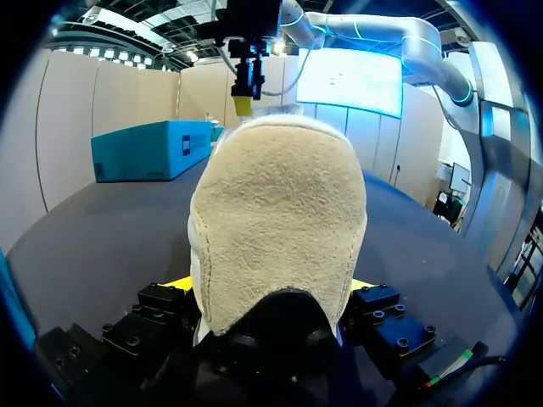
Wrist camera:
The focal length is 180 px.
[request] Report the depth value at the spot at pixel (135,191). Use meters. Answer in a sentence.
[reply] From the lens, the spot at pixel (135,191) is about 0.30 m away.
[request] Under 1 m from the camera, the spot at pixel (198,108)?
[reply] No
[request] What's the distance from my viewpoint to the spot at pixel (379,270) in meters? Answer in a sentence.
[reply] In camera coordinates, the spot at pixel (379,270) has a depth of 0.16 m.
[request] Is the spot at pixel (199,113) in excess of 5 m from the lens?
[reply] No
[request] I'd like the distance from the camera to the spot at pixel (136,216). Use meters. Answer in a sentence.
[reply] From the lens, the spot at pixel (136,216) is about 0.22 m away.
